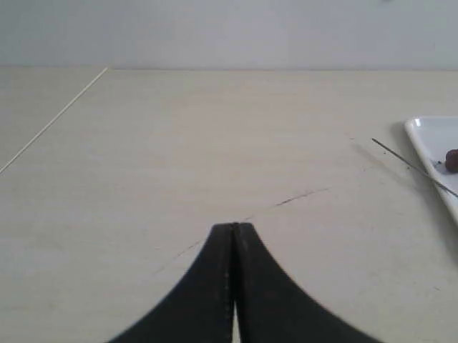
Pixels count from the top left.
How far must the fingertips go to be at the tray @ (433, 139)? roughly 16.8 inches
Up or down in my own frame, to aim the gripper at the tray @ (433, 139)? down
